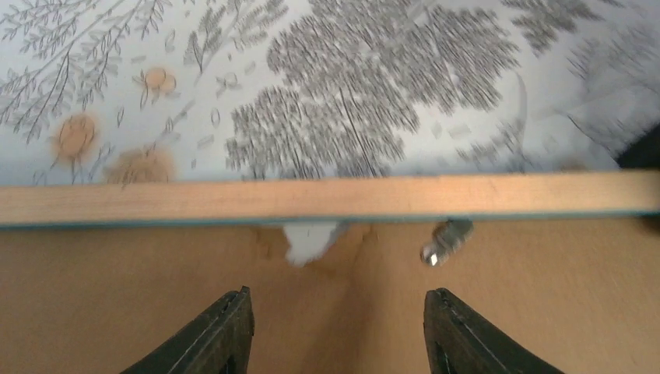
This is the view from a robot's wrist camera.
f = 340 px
Operator: I'd like to know the vertical offset, gripper frame, from my fingers' line to the wood rail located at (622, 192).
Robot: up: 0.7 in
Operator: How far must the end effector move forward until its tips are level with the wood rail?
Robot: 1.5 in
Operator: What direction, left or right, puts the gripper in line with the wood rail?
Robot: right
